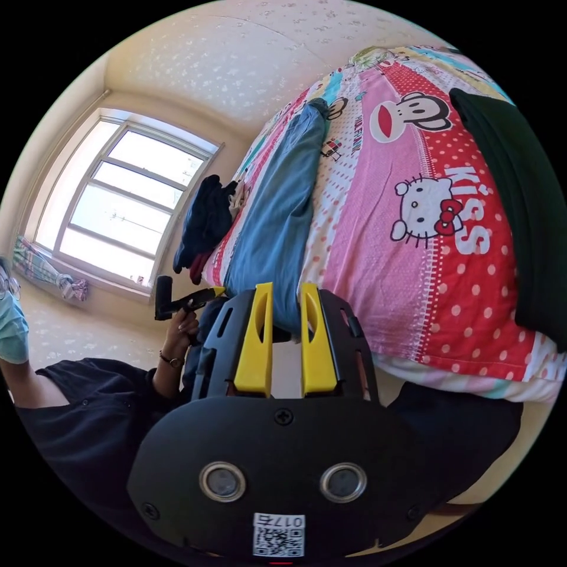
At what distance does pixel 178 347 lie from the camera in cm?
33.8

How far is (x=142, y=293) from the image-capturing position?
1.18 m

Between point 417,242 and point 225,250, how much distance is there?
1.625 ft

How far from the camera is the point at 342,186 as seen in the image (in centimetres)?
19.5

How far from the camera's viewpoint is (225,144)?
4.284ft

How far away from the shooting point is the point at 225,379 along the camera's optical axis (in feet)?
0.20

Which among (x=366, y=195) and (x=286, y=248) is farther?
(x=286, y=248)

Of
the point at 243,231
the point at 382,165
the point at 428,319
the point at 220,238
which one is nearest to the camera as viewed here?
the point at 428,319

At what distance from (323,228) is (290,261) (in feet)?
0.20

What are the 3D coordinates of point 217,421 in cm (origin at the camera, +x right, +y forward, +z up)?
(-2.1, 4.2, -4.4)

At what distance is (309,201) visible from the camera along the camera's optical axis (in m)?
0.24

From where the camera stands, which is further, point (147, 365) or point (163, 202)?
point (163, 202)

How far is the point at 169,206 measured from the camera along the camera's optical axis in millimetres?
1349

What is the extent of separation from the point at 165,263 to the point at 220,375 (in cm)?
163.9

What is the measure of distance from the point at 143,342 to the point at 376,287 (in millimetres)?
1522

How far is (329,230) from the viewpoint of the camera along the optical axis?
0.605 feet

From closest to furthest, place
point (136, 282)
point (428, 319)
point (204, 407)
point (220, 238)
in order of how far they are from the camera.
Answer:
point (204, 407) < point (428, 319) < point (220, 238) < point (136, 282)

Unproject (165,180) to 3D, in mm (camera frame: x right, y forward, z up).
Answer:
(-1198, 1247, 1124)

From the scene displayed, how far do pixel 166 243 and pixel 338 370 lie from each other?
1.69 meters

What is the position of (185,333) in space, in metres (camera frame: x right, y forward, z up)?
(-0.225, 0.348, -0.106)

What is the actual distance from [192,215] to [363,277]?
645mm

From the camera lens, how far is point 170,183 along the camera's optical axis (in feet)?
4.23

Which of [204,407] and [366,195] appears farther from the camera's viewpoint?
[366,195]
